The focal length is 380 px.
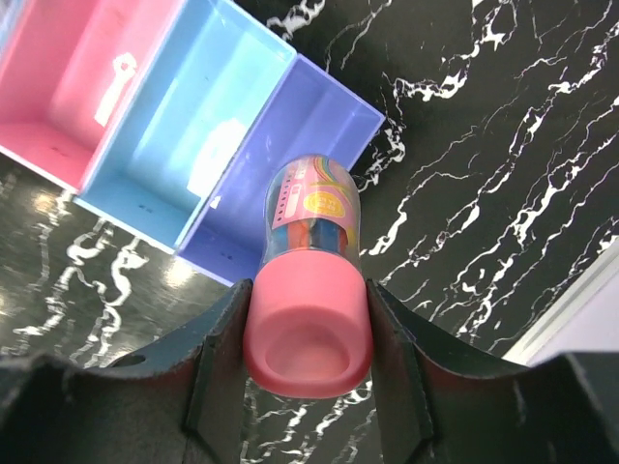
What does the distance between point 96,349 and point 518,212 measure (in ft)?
1.470

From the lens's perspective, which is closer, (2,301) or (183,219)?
(183,219)

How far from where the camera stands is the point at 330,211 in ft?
0.509

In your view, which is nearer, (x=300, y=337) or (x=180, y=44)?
(x=300, y=337)

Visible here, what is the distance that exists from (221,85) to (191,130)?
0.146 ft

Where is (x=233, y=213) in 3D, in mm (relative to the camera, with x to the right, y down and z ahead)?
(-72, -21, 344)

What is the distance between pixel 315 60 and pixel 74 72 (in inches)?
7.57

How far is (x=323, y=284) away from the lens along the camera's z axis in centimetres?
11.6

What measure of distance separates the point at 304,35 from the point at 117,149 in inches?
6.76

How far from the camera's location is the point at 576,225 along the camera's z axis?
0.385 m

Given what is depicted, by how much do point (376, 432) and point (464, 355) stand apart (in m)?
0.434

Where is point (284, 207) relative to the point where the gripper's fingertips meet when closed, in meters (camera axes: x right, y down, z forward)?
(-0.010, -0.032, 0.013)

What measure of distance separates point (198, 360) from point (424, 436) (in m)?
0.044

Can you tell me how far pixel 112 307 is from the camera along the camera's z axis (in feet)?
1.210

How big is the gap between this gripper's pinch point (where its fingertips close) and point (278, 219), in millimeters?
31

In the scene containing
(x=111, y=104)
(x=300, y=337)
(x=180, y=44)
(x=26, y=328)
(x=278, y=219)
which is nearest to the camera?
(x=300, y=337)

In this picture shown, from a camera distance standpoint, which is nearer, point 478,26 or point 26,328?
point 478,26

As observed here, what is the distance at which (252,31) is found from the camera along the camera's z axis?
27.2cm

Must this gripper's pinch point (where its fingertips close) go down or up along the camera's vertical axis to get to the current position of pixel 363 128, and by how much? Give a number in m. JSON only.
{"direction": "up", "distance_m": 0.101}

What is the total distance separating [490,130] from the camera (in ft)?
1.135

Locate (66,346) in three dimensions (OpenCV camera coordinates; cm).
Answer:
(-24.9, 11.1, 37.8)

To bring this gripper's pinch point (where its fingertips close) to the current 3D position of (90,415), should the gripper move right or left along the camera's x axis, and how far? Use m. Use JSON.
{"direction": "left", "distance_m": 0.024}

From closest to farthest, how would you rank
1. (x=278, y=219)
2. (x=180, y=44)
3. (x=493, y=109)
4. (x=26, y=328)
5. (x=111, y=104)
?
(x=278, y=219) → (x=180, y=44) → (x=111, y=104) → (x=493, y=109) → (x=26, y=328)

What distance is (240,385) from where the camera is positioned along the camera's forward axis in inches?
4.28

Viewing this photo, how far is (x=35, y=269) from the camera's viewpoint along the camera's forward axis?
34.9 cm

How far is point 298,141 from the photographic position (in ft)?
1.080

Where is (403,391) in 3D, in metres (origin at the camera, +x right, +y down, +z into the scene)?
(0.019, 0.032, 0.079)
